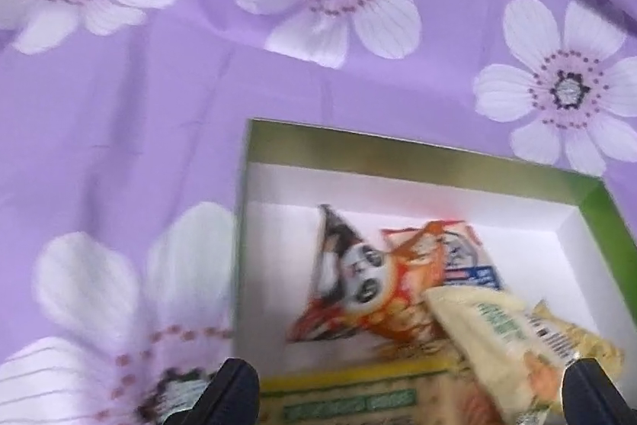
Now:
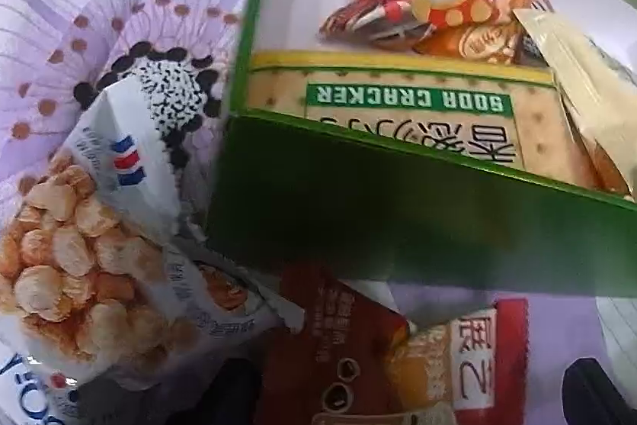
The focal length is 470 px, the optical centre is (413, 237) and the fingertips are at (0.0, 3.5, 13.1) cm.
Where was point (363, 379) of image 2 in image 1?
out of view
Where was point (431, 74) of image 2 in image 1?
[361, 384]
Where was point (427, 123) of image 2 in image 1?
[360, 424]
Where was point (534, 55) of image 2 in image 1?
[442, 328]
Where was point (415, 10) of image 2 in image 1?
[348, 321]
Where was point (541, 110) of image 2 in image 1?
[437, 393]
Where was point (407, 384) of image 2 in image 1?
out of view
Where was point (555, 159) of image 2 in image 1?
out of view
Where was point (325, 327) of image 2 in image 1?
out of view
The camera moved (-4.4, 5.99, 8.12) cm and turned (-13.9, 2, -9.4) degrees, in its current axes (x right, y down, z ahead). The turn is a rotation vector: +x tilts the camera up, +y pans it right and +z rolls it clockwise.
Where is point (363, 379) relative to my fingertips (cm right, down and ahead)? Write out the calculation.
Same point in image 1: out of view, so can't triangulate
Depth by eye ≈ 11.0 cm
Right of the camera = (x - centre x) × depth / focal length = (363 - 413) × 11.0 / 470 = -1.2 cm
Down from the camera = (y - centre y) × depth / focal length = (379 - 237) × 11.0 / 470 = 3.3 cm
From the fingertips = (right, down, depth) - fingertips = (-1.2, 3.3, 11.0) - (0.0, 3.5, 13.1) = (-1.2, -0.2, -2.1) cm
Between the fingers? yes
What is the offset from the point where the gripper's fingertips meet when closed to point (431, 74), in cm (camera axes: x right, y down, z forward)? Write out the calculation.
Same point in image 1: (361, 384)
Lens distortion: too large to triangulate
Depth by eye ≈ 13.6 cm
Right of the camera ≈ 0.5 cm
Down from the camera ≈ -4.9 cm
From the fingertips = (right, down, depth) - fingertips = (0.5, -4.9, 13.6) - (0.0, 3.5, 13.1) = (0.5, -8.4, 0.5) cm
Between the fingers? no
